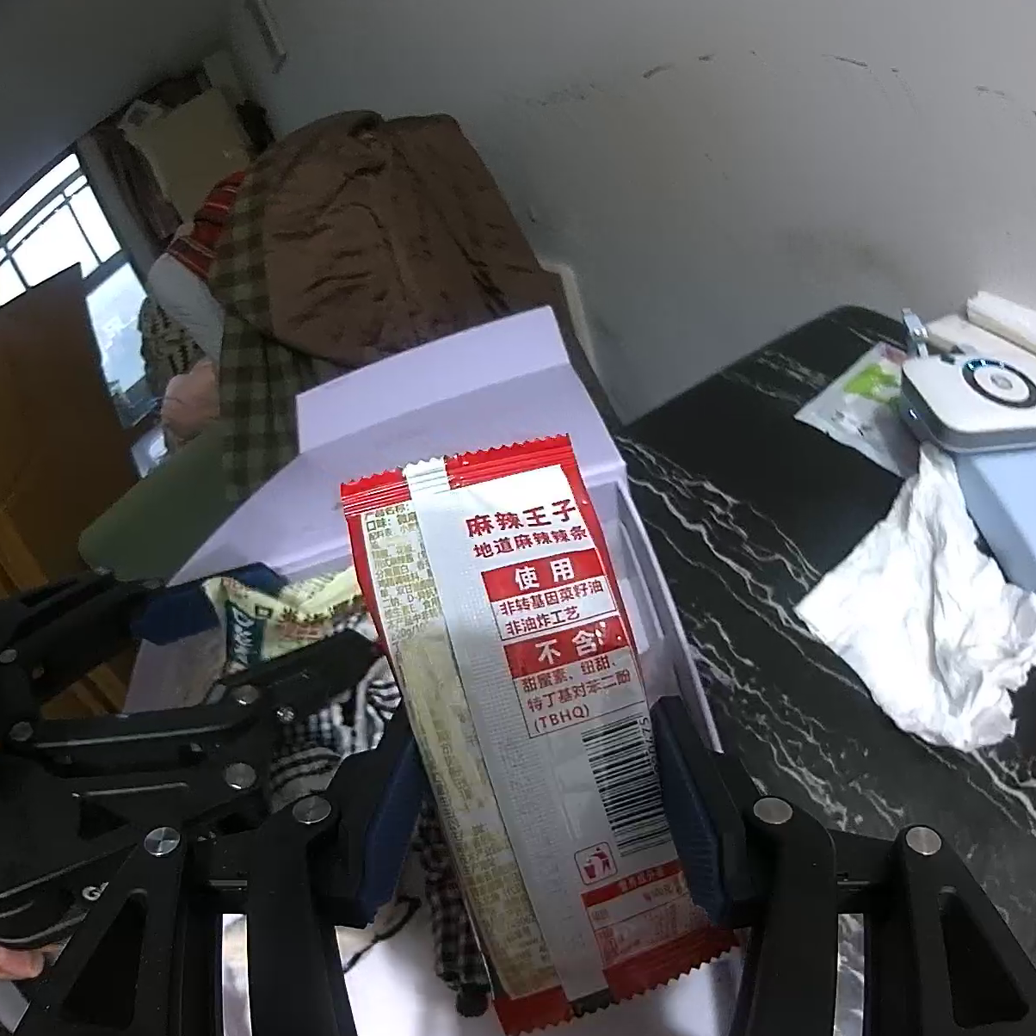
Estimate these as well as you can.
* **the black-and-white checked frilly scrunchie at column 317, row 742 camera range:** 13.4 centimetres.
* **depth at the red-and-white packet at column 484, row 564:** 11.7 centimetres.
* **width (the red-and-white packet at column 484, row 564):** 4.9 centimetres.
